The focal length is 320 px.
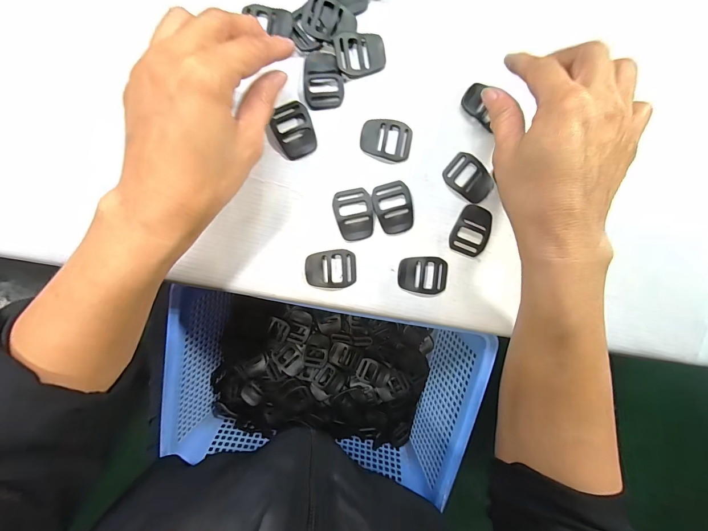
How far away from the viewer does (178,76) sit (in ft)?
0.48

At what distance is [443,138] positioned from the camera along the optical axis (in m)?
0.25

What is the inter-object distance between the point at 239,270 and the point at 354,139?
13.1 cm

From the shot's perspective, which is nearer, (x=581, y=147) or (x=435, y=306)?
(x=581, y=147)

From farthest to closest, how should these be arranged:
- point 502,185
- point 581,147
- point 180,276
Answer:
point 180,276, point 502,185, point 581,147

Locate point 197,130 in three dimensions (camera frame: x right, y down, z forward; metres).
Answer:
(-0.074, -0.063, 0.153)

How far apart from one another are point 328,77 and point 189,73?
11.8 centimetres

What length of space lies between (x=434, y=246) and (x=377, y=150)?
0.09m

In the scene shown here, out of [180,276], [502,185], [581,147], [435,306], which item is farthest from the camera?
[435,306]

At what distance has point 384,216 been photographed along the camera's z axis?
248 mm

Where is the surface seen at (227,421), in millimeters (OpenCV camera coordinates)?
(-161, 198, 412)

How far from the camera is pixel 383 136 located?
0.24m

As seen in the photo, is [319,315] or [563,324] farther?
[319,315]

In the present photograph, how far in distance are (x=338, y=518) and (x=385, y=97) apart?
0.30 m

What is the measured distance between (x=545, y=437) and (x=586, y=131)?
190mm

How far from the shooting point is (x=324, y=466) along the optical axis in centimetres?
27.2

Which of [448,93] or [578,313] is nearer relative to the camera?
[578,313]

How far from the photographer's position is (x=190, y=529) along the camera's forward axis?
18.2 centimetres

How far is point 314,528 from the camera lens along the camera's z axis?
197mm

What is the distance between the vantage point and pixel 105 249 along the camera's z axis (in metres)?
0.17

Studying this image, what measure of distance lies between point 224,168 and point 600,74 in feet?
0.69

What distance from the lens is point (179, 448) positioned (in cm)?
35.5

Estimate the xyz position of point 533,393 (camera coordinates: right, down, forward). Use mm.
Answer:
(120, 85, 216)
